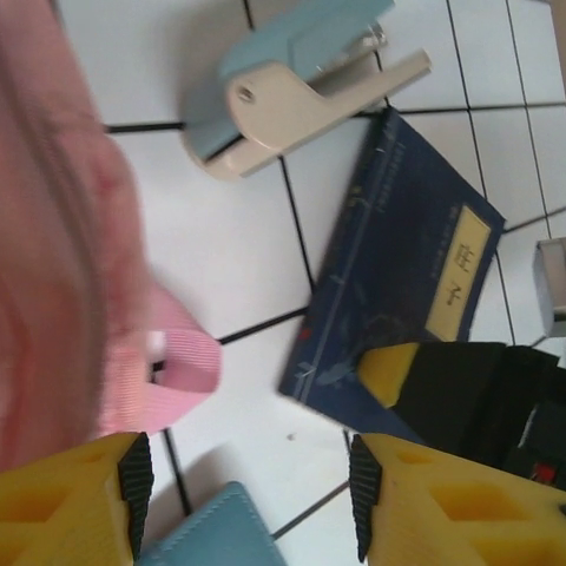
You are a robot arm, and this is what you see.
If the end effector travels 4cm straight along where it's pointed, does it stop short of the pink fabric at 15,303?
no
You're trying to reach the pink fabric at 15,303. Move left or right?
From what I can see, left.
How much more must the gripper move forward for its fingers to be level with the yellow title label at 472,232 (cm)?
About 23.8cm, forward only.
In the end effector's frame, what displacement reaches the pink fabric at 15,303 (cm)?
It's 5.4cm left, 2.1cm up and 2.5cm forward in the gripper's frame.
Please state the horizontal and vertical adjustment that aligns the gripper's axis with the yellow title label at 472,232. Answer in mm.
Go 157mm right and 38mm down.
